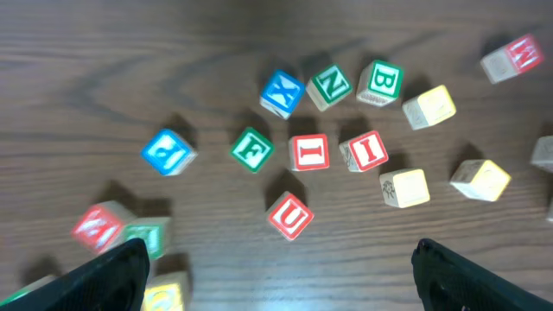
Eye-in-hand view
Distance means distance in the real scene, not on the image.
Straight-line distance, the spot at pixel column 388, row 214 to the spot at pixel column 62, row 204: 31.2 cm.
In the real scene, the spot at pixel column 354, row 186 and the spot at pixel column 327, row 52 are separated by 13.9 cm, point to point.
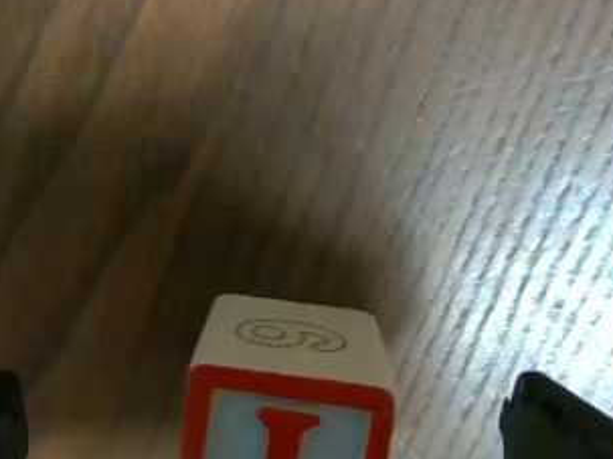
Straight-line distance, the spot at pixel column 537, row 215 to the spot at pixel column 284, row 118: 4.9 cm.
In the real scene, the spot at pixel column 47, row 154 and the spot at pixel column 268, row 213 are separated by 4.2 cm, point to point.
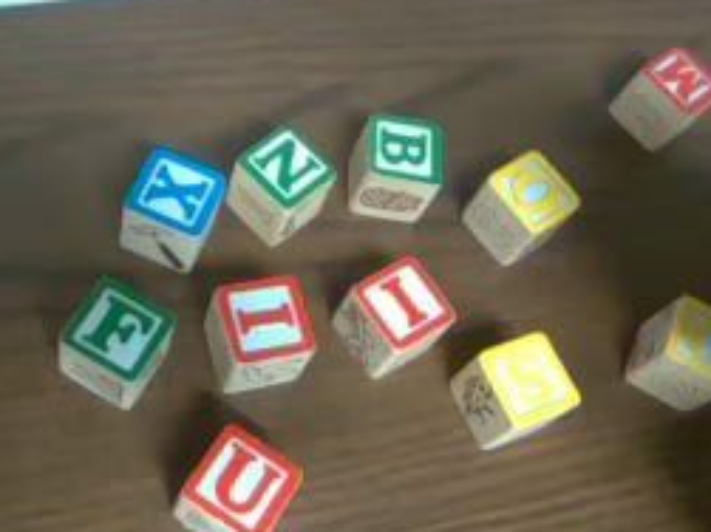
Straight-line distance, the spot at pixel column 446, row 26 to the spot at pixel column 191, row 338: 20.8 cm.
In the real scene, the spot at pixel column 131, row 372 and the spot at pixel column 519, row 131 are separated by 22.4 cm, point to point.
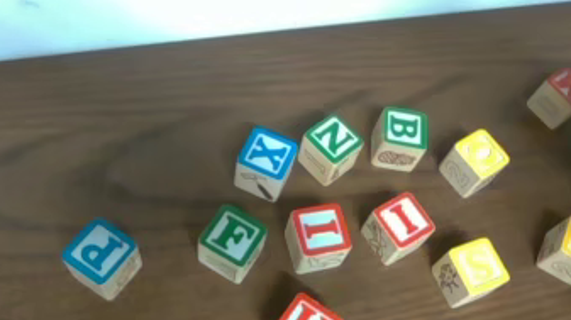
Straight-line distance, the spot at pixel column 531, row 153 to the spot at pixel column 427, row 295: 15.0 cm.
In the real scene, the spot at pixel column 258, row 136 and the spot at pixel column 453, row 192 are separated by 14.4 cm, point to point.
